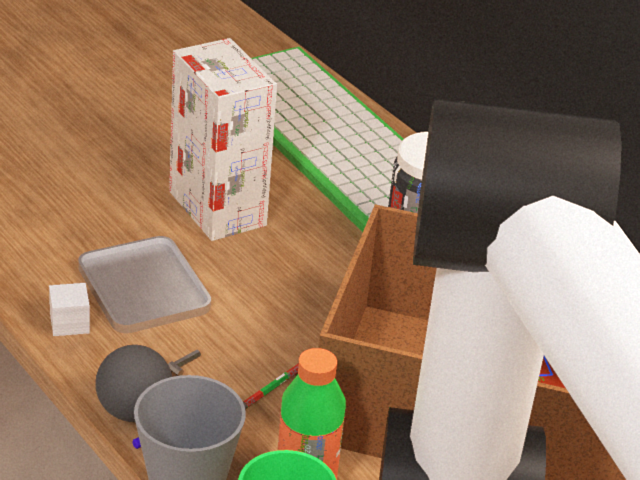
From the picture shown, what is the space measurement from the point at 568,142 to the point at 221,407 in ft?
1.580

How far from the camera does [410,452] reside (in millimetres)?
1123

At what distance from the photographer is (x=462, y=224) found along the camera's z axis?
948mm

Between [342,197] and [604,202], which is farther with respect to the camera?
[342,197]

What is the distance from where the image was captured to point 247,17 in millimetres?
1982

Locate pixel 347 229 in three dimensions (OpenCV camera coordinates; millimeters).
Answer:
(28, -11, 1638)

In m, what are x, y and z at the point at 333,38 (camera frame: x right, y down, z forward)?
(0.018, -0.268, 2.110)

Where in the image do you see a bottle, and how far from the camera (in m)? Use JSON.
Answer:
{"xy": [314, 409], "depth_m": 1.257}

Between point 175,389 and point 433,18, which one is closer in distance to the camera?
point 175,389

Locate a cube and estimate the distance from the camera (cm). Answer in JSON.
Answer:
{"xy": [69, 309], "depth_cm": 145.3}

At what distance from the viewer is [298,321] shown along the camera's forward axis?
151.3 cm

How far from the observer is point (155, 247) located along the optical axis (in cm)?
158.3

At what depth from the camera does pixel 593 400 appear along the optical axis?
894 mm

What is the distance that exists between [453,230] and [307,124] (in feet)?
2.712

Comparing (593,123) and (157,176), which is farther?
(157,176)

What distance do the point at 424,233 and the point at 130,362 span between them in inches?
18.36

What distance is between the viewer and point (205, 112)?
1.536m

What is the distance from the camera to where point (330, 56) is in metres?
2.129

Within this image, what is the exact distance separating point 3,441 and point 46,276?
114.2cm
